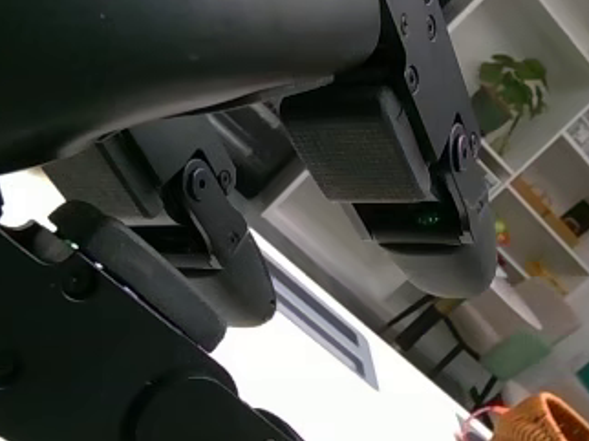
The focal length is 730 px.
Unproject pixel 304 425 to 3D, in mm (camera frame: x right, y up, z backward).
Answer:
(7, -125, -440)

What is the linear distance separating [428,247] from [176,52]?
0.094m

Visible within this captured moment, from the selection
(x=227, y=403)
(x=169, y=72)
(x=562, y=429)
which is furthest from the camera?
(x=562, y=429)

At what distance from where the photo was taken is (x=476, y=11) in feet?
12.792

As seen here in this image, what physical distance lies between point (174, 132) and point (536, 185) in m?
4.301

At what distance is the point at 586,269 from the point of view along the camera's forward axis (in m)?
4.019

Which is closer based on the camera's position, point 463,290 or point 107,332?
point 107,332

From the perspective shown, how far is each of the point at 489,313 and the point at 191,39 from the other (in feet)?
11.865

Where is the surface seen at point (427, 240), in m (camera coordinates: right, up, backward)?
(0.028, -0.004, -0.148)

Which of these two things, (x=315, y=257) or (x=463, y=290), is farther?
(x=315, y=257)

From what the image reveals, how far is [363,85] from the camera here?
0.402 feet

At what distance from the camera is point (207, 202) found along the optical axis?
0.504 feet

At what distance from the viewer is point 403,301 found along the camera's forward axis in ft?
13.747

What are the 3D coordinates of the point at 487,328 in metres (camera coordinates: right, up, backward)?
(0.956, -0.535, -3.499)

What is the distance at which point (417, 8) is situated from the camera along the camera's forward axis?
121mm

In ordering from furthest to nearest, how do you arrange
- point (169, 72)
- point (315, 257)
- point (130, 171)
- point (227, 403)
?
point (315, 257)
point (130, 171)
point (227, 403)
point (169, 72)

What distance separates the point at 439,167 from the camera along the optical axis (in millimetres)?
138

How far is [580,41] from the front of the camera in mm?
3821

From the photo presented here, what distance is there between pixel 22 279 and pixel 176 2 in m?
0.035

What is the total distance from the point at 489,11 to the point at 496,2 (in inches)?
2.38

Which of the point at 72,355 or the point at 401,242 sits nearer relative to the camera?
the point at 72,355

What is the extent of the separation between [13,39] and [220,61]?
20mm

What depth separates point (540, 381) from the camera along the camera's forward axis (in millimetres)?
3808
